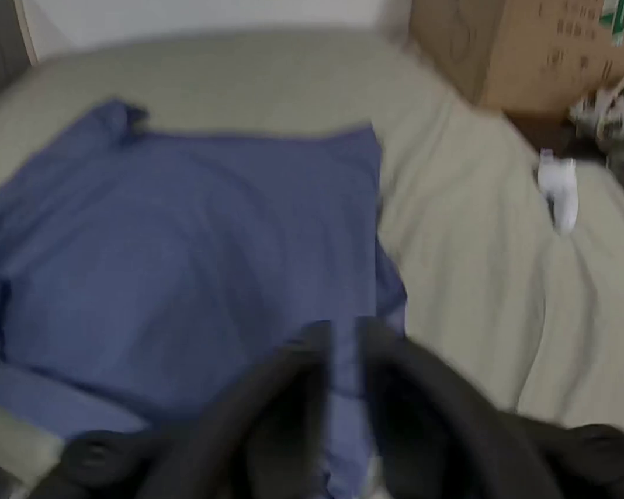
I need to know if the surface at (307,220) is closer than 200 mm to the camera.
no
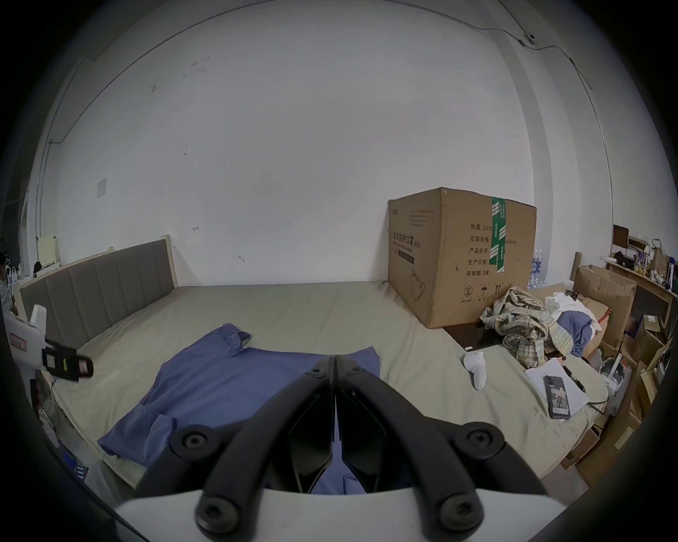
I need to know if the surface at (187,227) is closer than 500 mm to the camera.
no
